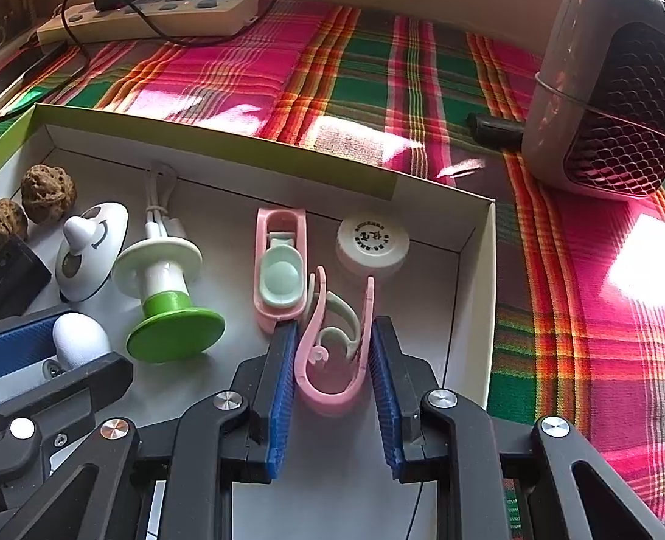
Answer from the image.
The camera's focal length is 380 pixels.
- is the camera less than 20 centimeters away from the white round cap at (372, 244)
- yep
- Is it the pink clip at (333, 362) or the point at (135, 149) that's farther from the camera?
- I think the point at (135, 149).
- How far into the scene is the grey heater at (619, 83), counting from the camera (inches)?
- Its depth is about 4.7 inches.
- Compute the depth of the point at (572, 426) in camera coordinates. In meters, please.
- About 0.066 meters from the camera.
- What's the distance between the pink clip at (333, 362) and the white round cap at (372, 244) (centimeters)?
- Somewhere around 4.5 centimeters.
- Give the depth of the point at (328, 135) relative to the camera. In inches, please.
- Its depth is about 7.6 inches.
